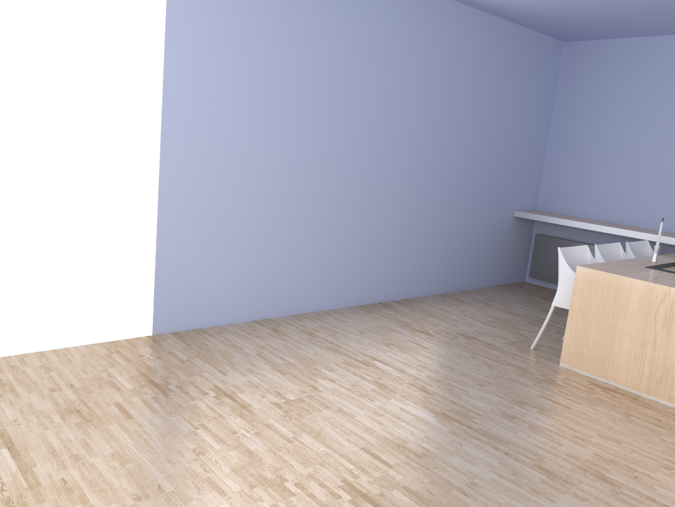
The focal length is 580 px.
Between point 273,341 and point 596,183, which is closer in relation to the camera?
point 273,341

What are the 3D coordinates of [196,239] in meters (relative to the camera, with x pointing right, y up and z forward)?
(-0.95, 0.09, 3.96)

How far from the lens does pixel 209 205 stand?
3971 mm

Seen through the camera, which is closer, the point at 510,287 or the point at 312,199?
the point at 312,199

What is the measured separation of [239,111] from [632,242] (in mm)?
3617

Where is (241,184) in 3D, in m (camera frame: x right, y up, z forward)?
(-0.67, 0.48, 4.11)

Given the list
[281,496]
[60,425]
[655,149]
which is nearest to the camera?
[281,496]

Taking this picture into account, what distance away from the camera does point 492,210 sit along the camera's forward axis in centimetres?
616

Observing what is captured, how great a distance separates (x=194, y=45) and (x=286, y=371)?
211 cm

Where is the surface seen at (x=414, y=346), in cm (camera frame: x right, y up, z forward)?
(55, -67, 418)

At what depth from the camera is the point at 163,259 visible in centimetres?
383

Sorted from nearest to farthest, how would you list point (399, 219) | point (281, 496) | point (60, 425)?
point (281, 496)
point (60, 425)
point (399, 219)

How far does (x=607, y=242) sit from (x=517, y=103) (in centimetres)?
174

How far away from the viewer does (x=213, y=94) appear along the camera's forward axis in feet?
12.6

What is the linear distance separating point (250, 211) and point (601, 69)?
4.20 metres

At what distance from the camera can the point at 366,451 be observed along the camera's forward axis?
106 inches

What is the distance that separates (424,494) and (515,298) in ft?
12.9

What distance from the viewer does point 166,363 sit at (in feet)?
11.3

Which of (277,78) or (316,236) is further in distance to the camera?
(316,236)

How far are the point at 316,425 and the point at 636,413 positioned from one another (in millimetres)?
1925

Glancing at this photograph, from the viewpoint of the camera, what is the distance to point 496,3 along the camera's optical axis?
16.7 feet

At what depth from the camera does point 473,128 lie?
567 centimetres

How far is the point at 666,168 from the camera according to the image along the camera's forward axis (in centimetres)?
567
